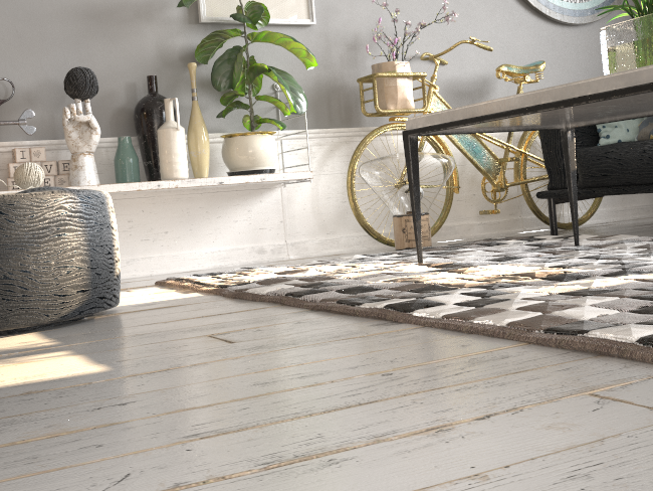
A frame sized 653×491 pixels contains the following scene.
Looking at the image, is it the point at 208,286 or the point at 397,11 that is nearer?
the point at 208,286

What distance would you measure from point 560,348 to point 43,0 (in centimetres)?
293

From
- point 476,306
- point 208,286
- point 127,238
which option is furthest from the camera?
point 127,238

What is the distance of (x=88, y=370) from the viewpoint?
5.10 ft

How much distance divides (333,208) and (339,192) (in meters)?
0.08

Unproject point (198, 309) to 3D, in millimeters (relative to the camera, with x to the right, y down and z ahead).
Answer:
(-339, 168, 2366)

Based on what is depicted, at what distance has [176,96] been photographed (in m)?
3.88

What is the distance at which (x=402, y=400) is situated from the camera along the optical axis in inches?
44.6

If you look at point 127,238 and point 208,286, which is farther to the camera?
point 127,238

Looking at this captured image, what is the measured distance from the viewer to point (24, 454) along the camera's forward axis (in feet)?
3.39

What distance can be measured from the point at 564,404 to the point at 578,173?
312 cm

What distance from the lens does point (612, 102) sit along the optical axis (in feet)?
7.71

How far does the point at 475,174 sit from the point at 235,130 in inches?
53.6

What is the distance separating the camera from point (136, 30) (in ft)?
12.5

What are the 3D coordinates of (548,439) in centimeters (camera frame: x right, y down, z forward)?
(23, 20, 92)

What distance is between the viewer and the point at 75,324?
2.26 meters

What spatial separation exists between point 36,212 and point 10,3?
5.81ft

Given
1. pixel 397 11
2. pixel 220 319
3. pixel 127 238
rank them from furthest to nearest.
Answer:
pixel 397 11 > pixel 127 238 > pixel 220 319

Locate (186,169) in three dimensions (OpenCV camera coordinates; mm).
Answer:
(-570, -309, 3606)

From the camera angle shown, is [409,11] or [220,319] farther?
[409,11]

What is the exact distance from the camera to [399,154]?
12.7 feet

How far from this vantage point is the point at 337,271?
9.91 ft

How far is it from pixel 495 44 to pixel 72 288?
10.4 ft
